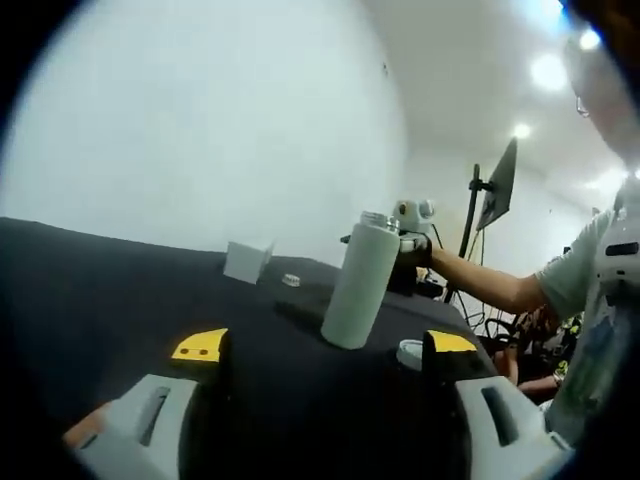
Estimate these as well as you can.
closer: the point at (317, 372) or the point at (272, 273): the point at (317, 372)
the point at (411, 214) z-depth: 39.1 centimetres
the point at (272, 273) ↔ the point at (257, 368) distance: 35.1 centimetres
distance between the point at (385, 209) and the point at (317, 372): 188.8 centimetres
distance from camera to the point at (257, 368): 14.3 centimetres
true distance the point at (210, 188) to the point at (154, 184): 15.9 centimetres
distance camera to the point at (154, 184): 33.8 centimetres
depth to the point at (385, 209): 191.1 centimetres
